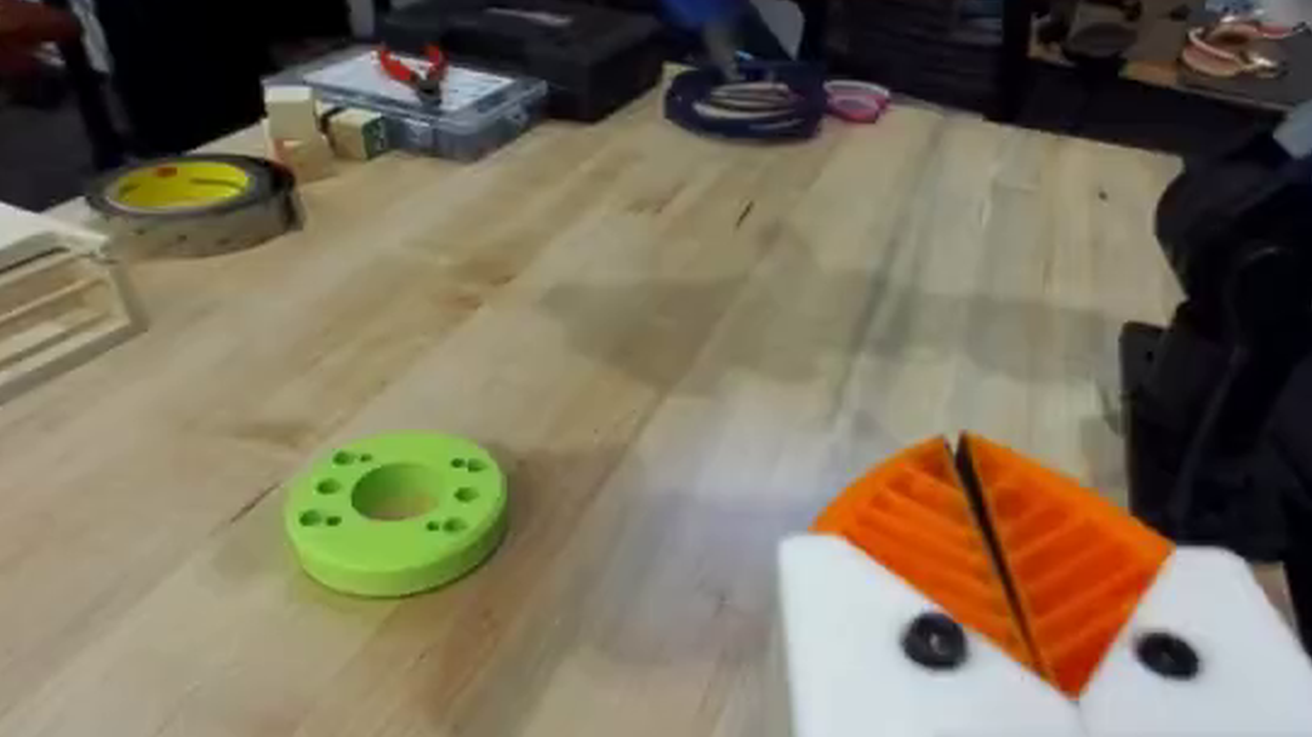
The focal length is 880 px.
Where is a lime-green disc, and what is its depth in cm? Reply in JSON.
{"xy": [396, 505], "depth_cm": 39.1}
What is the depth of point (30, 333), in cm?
44.9
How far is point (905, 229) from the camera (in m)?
0.678
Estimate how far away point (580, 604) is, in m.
0.358
